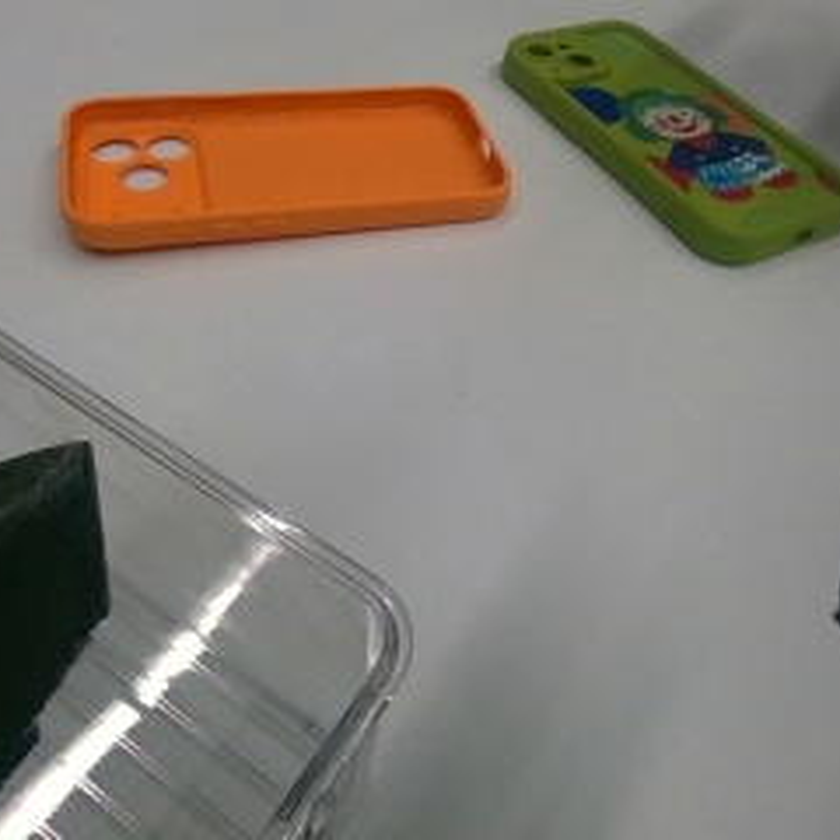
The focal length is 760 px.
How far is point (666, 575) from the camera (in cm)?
19.1
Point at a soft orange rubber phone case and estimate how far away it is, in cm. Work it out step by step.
Pixel: (222, 166)
Endpoints: (66, 176), (499, 156)
Size in the image = sqrt((499 - 66)**2 + (176 - 156)**2) = 433 px
Actual size ~ 15.7 cm
Depth = focal length * actual size / size in the image = 760 * 15.7 / 433 = 27.6 cm
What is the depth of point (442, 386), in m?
0.22
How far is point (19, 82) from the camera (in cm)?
30.6
